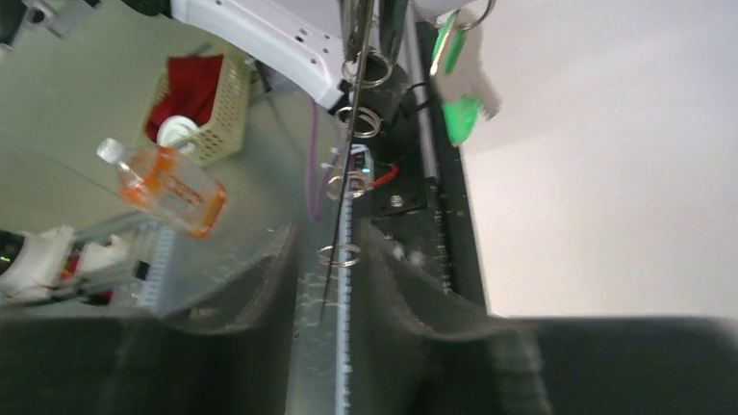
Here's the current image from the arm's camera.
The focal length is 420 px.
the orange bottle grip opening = 9.7 cm
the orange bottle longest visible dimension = 19.6 cm
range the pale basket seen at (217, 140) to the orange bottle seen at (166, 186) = 16.0 cm
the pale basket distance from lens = 72.1 cm
